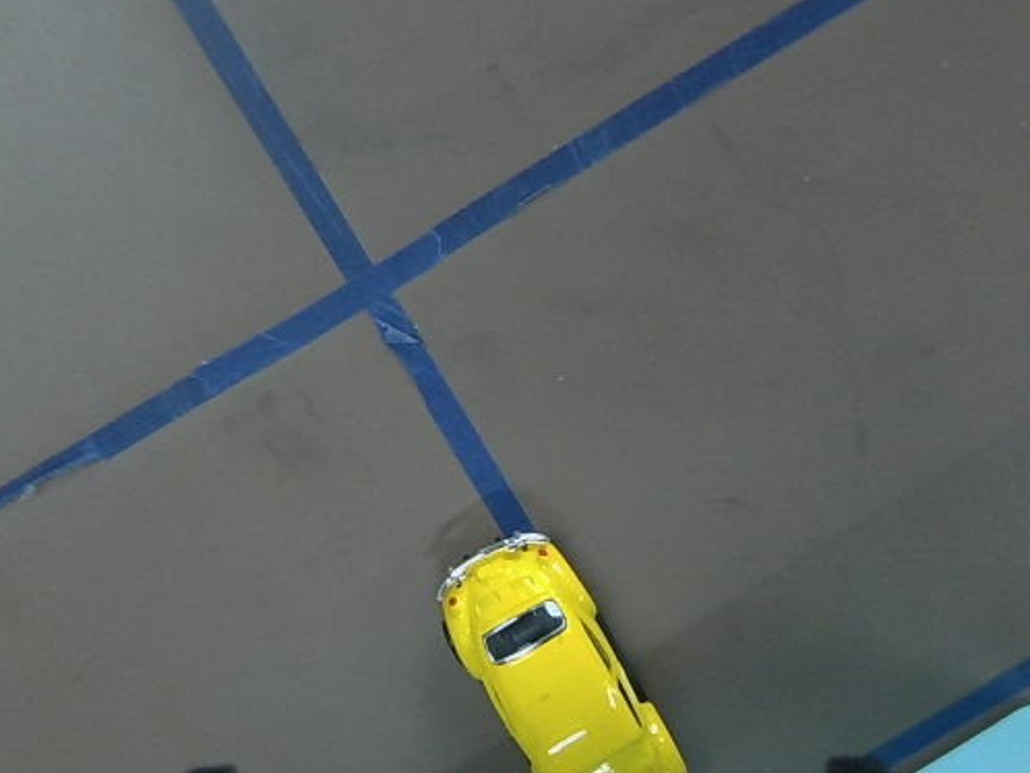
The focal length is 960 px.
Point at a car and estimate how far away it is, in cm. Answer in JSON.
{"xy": [522, 627], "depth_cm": 29.9}
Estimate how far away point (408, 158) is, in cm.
30.1
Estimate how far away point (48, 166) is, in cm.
29.6
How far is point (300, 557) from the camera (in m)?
0.322
